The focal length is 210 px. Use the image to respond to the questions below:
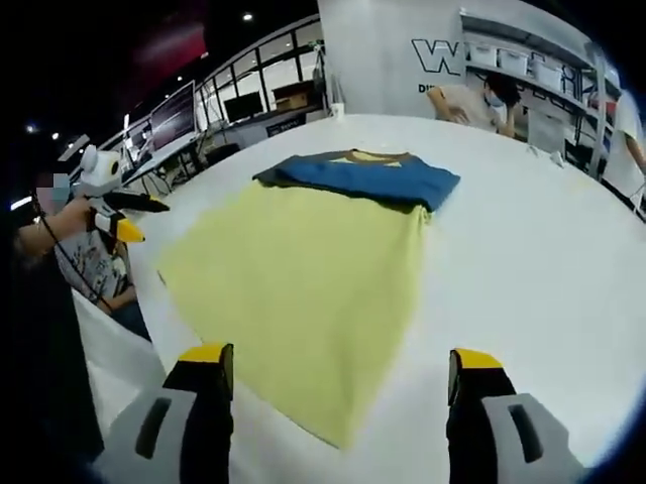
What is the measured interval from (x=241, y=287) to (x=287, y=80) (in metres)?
4.256

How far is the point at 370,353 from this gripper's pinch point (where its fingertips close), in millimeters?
21

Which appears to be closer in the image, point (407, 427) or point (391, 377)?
point (407, 427)

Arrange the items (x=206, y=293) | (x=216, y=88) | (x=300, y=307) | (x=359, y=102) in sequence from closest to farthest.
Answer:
(x=300, y=307), (x=206, y=293), (x=359, y=102), (x=216, y=88)

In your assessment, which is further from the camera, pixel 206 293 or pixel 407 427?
pixel 206 293

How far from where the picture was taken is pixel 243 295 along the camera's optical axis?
0.616ft

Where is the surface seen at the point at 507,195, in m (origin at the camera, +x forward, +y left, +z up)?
(0.263, -0.293, 0.096)

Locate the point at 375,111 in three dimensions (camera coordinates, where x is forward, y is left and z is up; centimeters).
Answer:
(217.1, -52.0, 172.7)

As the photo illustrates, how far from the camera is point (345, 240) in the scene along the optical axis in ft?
0.738

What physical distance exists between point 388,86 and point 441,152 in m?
2.342

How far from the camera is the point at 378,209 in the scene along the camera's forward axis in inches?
10.25

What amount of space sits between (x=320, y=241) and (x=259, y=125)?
7.621 ft

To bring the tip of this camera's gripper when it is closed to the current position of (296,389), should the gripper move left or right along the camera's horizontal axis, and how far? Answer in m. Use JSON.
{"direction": "left", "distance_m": 0.036}

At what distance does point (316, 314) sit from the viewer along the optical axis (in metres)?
0.165

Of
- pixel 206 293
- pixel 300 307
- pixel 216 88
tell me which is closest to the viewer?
pixel 300 307

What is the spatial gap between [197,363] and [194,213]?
0.383 m

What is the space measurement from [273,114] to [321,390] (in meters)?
2.758

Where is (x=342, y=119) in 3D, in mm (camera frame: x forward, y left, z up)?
(908, -45, 655)

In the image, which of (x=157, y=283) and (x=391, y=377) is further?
(x=157, y=283)

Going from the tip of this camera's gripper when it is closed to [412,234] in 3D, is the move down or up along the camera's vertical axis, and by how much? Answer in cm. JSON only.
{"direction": "up", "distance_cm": 7.3}

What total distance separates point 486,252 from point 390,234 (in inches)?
4.33

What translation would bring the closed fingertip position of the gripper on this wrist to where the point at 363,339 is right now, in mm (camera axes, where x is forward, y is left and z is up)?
(14, -10, -7)

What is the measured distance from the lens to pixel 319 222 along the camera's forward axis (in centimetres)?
25.6

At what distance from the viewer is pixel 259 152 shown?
24.28 inches

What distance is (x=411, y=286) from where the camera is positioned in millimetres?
167

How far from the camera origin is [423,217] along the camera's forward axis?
226 mm

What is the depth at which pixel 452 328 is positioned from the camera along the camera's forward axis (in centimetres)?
13.8
